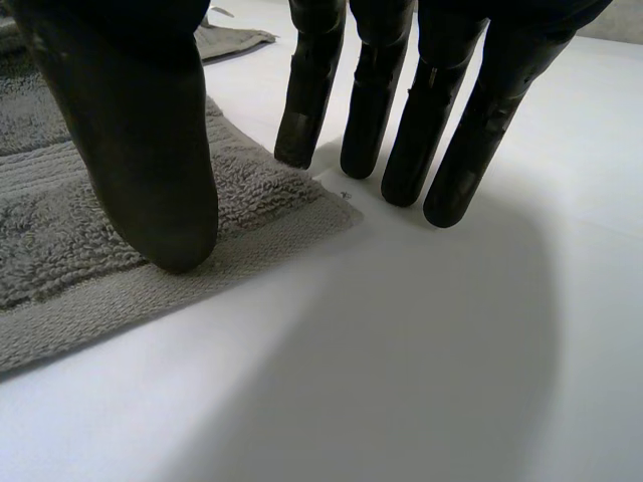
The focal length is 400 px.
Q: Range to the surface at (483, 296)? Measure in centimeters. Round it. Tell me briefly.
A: About 11 centimetres.
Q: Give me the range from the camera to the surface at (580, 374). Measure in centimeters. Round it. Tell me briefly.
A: Around 10 centimetres.
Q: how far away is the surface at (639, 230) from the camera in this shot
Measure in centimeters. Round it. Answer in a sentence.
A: I'd say 14 centimetres.
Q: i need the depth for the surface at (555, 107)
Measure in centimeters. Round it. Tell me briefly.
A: 25 centimetres or so.
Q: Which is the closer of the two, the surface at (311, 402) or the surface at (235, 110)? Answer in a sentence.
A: The surface at (311, 402) is closer to the camera.
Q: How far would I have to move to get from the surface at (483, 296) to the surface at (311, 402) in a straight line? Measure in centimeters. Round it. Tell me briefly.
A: About 6 centimetres, straight-line.
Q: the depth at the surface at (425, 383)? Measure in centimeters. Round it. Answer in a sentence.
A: It's about 9 centimetres away.
